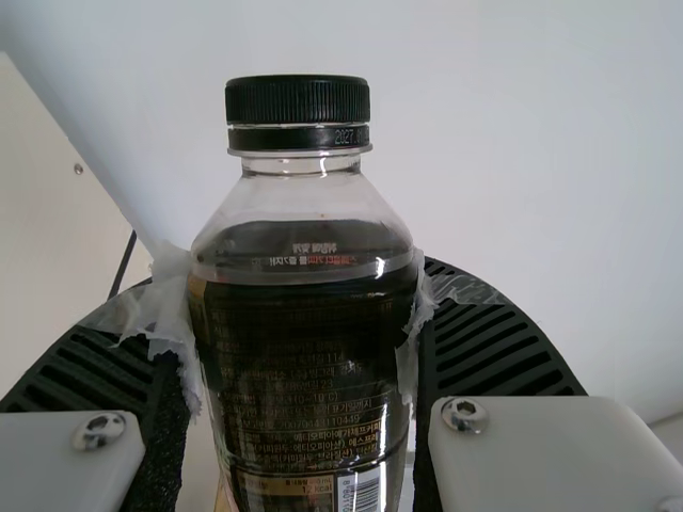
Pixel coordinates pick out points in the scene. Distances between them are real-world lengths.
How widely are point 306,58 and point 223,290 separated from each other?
482 millimetres

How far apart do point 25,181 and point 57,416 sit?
0.533m

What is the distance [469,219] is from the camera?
0.650 metres

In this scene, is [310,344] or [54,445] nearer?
[54,445]

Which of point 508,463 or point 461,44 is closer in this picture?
point 508,463

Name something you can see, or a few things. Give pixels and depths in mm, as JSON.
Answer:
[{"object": "bottle", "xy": [304, 353], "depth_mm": 91}]

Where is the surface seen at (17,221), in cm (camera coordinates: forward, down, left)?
(47.1, -3.1, 37.1)

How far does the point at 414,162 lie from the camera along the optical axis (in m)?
0.583

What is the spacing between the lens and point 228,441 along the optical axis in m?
0.103

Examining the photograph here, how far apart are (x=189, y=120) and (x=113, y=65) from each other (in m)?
0.108

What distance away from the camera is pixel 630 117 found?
53.5 centimetres

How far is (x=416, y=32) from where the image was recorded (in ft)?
1.556

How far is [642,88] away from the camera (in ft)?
1.675

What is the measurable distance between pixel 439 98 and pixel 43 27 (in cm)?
48.2

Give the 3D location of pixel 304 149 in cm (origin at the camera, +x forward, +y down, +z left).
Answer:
(9.6, -2.3, 0.9)

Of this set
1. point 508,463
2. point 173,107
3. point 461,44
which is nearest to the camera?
point 508,463

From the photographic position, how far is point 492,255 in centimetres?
70.0

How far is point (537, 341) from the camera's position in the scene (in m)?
0.087
